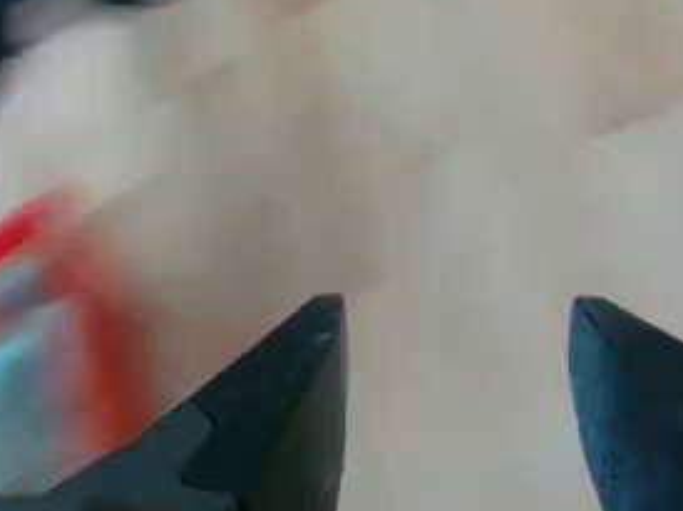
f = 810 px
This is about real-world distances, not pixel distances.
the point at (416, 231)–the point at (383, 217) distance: 17 mm
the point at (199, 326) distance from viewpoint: 332 mm
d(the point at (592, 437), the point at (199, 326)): 252 mm
